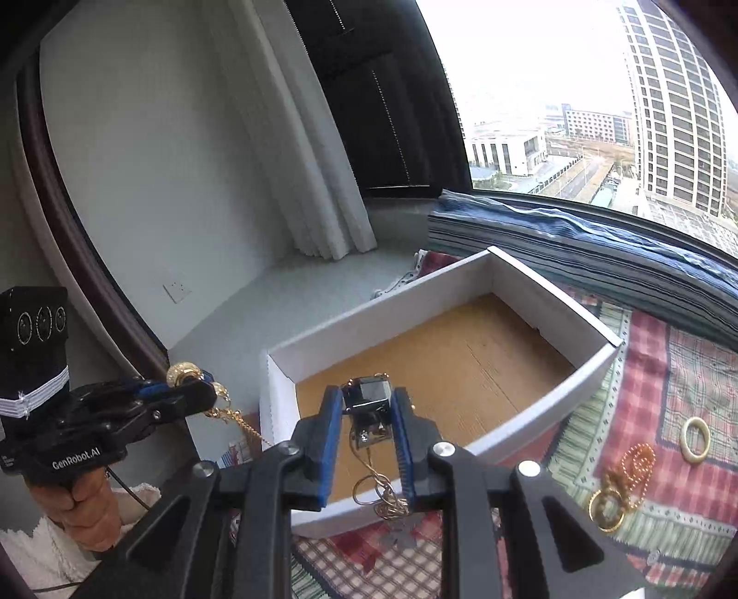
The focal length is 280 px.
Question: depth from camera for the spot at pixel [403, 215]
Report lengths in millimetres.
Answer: Around 766 mm.

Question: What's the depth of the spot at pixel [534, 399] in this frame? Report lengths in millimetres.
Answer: 353 mm.

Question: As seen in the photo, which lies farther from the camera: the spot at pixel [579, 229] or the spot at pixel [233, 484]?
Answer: the spot at pixel [579, 229]

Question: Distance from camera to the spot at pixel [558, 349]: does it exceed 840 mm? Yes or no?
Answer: No.

